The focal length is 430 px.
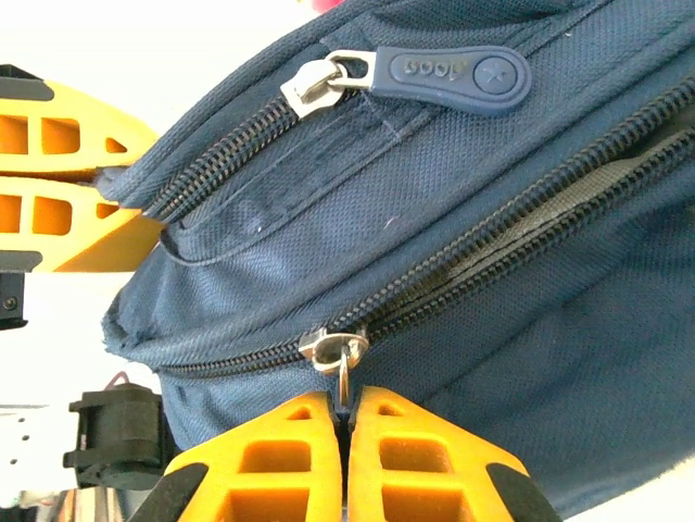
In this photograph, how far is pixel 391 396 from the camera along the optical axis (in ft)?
0.288

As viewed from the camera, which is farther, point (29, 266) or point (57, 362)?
point (57, 362)

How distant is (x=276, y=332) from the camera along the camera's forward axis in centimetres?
9.8

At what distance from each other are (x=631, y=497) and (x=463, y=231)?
0.165 meters

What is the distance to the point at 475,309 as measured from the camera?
102mm

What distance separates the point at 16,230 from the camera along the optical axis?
11.9 centimetres

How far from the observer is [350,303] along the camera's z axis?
0.093m

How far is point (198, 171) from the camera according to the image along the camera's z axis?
0.101 m

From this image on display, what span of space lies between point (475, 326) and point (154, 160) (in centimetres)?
8.7

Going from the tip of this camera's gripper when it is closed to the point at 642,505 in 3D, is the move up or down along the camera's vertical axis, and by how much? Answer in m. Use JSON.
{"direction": "down", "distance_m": 0.068}

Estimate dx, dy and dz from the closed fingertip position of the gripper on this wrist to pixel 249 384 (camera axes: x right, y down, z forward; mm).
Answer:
(-24, -3, 9)

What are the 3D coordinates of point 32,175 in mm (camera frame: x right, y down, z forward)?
(-88, -23, 120)

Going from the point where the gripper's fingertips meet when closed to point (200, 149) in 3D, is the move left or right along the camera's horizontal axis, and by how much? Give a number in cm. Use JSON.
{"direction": "left", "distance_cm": 3.4}

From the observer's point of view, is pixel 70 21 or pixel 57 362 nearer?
pixel 70 21

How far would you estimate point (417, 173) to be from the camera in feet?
0.313

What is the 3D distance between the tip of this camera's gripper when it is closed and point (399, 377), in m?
0.018

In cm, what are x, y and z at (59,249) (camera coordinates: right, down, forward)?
(-7.9, -0.2, 11.8)

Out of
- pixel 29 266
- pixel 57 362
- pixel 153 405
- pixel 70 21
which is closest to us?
pixel 29 266

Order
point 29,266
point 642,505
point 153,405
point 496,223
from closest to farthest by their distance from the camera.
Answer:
point 496,223 → point 29,266 → point 642,505 → point 153,405

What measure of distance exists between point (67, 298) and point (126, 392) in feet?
1.015

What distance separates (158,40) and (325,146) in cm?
58.4

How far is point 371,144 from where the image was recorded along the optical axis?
9.8 centimetres

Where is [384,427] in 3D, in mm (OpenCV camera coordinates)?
(7, 29, 73)

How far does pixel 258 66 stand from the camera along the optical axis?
4.03 inches

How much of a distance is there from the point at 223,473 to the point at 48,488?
41.0 cm

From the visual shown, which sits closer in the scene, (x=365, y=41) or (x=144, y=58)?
(x=365, y=41)
